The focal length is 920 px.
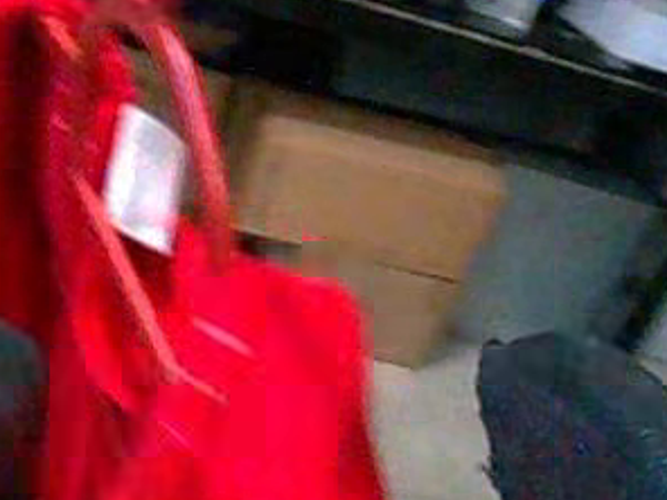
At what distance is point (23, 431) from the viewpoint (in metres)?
0.08

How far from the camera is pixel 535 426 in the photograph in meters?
0.09

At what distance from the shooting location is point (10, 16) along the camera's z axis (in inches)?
6.17

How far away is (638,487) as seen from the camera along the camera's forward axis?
0.07 metres
